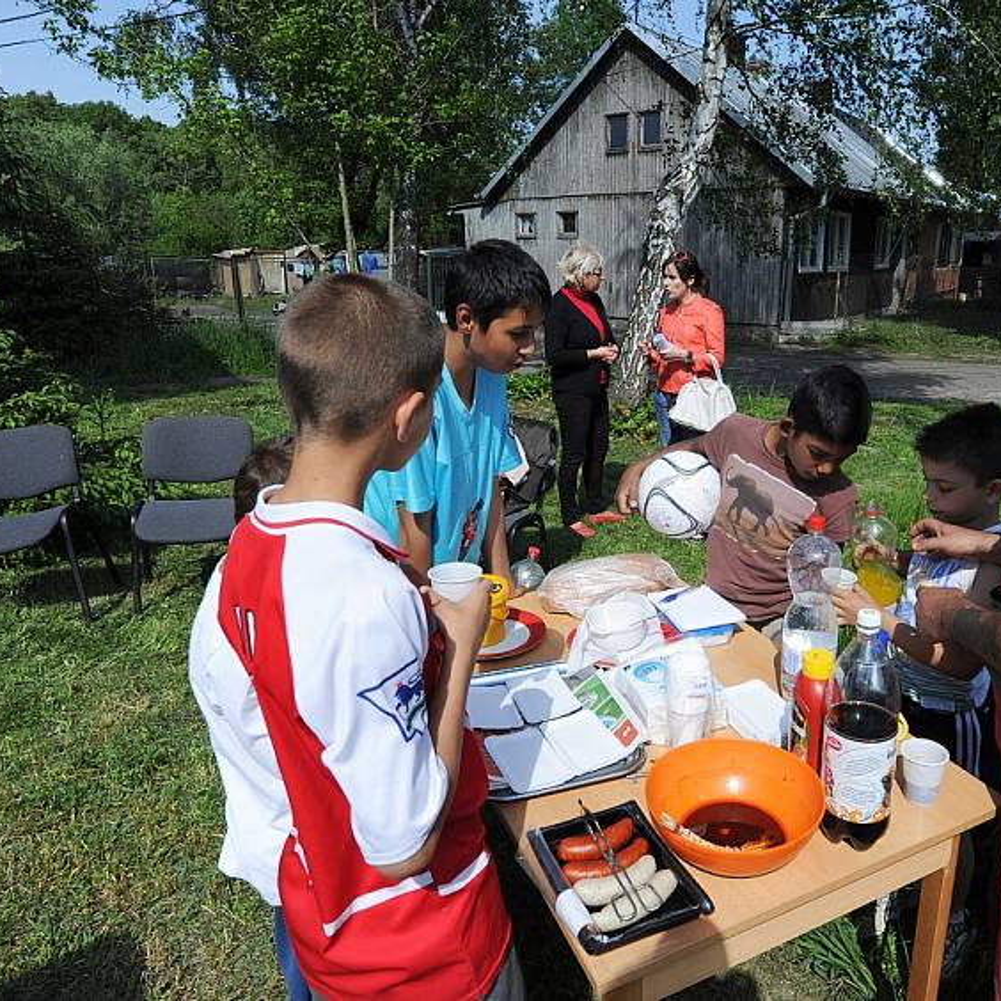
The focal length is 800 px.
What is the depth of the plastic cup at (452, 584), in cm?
184.0
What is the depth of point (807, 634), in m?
2.13
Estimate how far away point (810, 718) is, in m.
1.75
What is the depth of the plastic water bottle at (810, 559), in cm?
256.2
